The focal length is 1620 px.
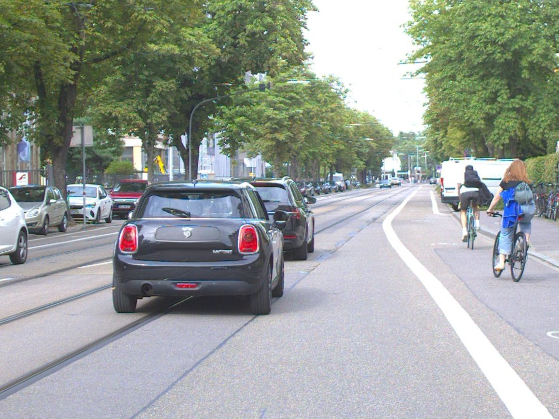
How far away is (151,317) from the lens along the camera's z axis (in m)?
16.9

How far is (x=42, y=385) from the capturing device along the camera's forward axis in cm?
1148

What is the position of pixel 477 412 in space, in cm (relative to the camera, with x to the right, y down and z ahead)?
(129, 131, 1054)

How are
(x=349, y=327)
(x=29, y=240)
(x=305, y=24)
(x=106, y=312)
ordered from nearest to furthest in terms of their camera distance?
1. (x=349, y=327)
2. (x=106, y=312)
3. (x=29, y=240)
4. (x=305, y=24)

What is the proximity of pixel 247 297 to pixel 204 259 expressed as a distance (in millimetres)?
627

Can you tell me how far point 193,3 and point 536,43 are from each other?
3112 cm

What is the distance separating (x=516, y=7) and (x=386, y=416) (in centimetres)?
7085

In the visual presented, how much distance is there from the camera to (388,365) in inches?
513

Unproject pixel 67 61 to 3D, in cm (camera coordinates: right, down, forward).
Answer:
(-622, -430, 4749)

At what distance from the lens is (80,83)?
2150 inches

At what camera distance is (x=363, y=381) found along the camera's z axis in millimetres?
11926

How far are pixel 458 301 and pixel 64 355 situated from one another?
693 cm

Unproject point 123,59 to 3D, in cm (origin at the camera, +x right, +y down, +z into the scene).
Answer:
(-573, -546, 5945)

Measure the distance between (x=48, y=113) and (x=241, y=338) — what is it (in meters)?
40.7

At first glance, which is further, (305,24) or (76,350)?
(305,24)

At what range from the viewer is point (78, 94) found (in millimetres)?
54668

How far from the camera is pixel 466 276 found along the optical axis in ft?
77.8

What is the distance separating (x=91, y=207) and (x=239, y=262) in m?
42.0

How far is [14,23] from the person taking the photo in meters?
45.0

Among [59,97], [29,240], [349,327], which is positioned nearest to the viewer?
[349,327]

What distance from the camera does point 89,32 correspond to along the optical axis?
53413 millimetres

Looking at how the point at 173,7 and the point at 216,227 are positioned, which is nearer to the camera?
the point at 216,227

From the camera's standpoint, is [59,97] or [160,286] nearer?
[160,286]
